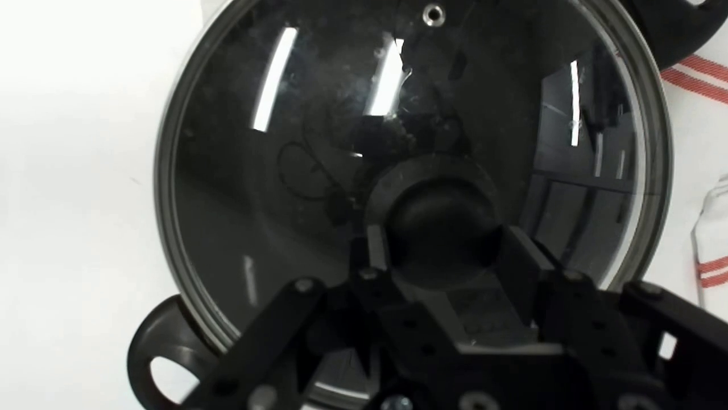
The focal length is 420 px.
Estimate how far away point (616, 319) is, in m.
0.100
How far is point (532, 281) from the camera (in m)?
0.136
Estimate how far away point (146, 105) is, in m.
0.301
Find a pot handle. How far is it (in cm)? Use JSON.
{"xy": [168, 339], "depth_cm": 23.6}
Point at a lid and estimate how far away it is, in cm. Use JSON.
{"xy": [476, 107], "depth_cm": 20.7}
